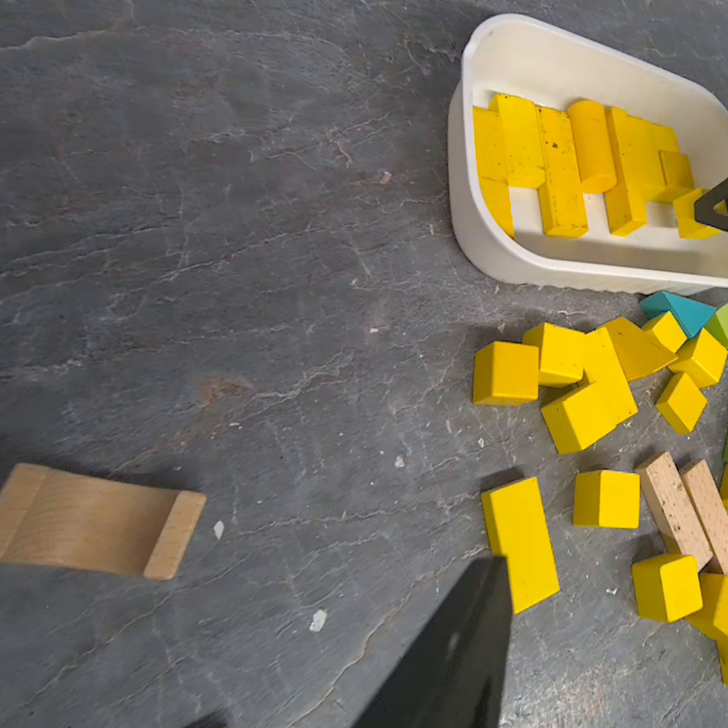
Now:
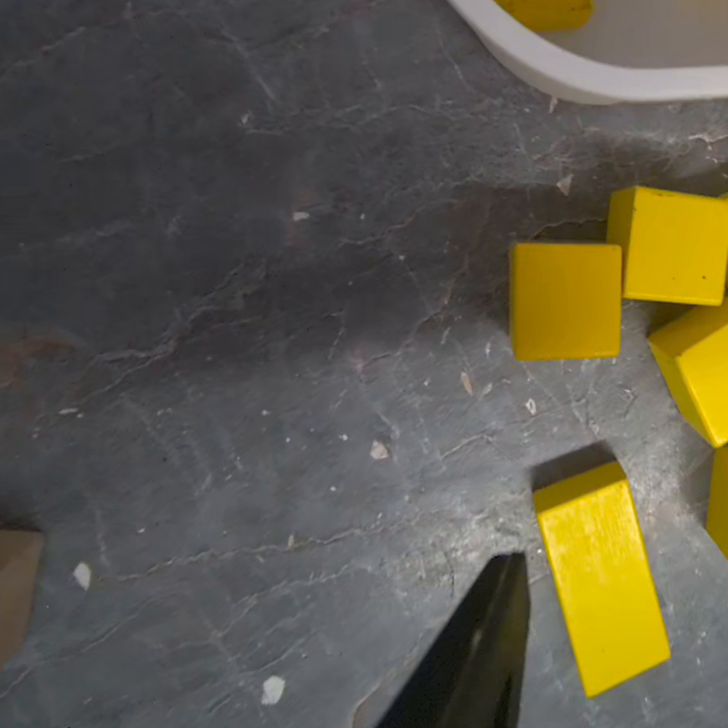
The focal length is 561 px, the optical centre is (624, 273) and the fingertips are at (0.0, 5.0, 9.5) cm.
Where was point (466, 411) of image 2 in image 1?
[447, 442]
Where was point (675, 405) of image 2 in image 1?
[555, 447]
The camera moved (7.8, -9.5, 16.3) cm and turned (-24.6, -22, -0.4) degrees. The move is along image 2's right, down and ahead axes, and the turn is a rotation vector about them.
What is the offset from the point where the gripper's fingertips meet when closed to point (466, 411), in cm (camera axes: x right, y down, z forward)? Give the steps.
Same point in image 1: (447, 442)
Lens distortion: small
With the camera's turn undone = (447, 442) rotated by (24.6, 22, 0.4) degrees = (673, 191)
Parallax in y = 191 − 411 = -220 px
Pixels from centre = 191 − 273 = -82 px
Depth = (focal length × move down − pixels from centre × move ahead) ÷ parallax = (561 × (-9.5) − (-82) × 16.3) ÷ (-220) = (-5329.5 − (-1336.6)) ÷ (-220) = -3992.9 ÷ (-220) = 18.1 cm
Right of the camera ≈ -5.1 cm
Down from the camera ≈ 4.2 cm
Offset = (right, down, depth) − fingertips = (-5.1, 4.2, 18.1) − (0.0, 5.0, 9.5) = (-5.1, -0.8, 8.6) cm
Between the fingers? no
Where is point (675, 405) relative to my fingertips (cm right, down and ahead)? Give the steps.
Same point in image 1: (555, 447)
Lens distortion: small
With the camera's turn undone = (555, 447) rotated by (24.6, 22, 0.4) degrees = (776, 199)
Parallax in y = 199 − 405 = -206 px
Pixels from centre = 199 − 273 = -74 px
Depth = (focal length × move down − pixels from centre × move ahead) ÷ parallax = (561 × (-9.5) − (-74) × 16.3) ÷ (-206) = (-5329.5 − (-1206.2)) ÷ (-206) = -4123.3 ÷ (-206) = 20.0 cm
Right of the camera ≈ 1.8 cm
Down from the camera ≈ 4.4 cm
Offset = (right, down, depth) − fingertips = (1.8, 4.4, 20.0) − (0.0, 5.0, 9.5) = (1.8, -0.6, 10.5) cm
Between the fingers? no
